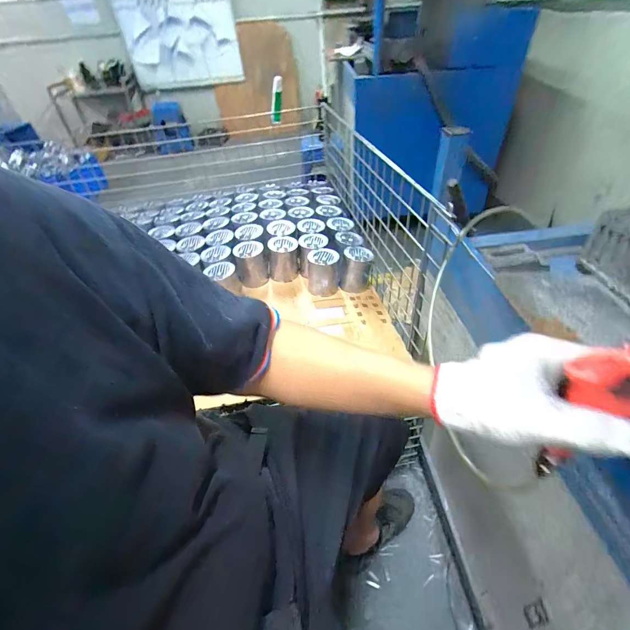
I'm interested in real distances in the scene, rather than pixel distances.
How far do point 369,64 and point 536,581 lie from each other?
2.299 metres

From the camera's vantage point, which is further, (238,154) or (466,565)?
(238,154)

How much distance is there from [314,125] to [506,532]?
4.352 feet

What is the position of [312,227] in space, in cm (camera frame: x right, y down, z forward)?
(-0.7, -28.4, 106.7)

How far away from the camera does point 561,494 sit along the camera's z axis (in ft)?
1.458

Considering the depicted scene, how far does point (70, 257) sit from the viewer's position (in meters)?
0.207

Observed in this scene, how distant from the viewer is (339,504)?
19.77 inches

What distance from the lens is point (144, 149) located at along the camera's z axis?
1.255m

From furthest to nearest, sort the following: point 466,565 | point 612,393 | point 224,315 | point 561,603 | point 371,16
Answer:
point 371,16, point 466,565, point 561,603, point 224,315, point 612,393

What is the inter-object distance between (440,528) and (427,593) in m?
0.157

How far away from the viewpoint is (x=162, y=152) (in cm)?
126.6

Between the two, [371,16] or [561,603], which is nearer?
[561,603]

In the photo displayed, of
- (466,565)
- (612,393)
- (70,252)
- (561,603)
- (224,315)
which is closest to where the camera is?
(70,252)

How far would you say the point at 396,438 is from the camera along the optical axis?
61.7 centimetres

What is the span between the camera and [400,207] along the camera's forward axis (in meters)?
0.744

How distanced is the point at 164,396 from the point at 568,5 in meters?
2.298

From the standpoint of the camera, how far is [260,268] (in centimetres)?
101.3

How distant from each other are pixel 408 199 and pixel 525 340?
484 millimetres

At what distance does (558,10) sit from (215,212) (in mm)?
1817

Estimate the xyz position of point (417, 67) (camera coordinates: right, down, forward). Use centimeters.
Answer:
(51.1, -124.4, 164.3)

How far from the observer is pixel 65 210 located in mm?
217

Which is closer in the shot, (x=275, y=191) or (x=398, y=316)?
(x=398, y=316)

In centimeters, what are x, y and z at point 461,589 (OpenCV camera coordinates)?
(37.6, 70.0, 87.5)
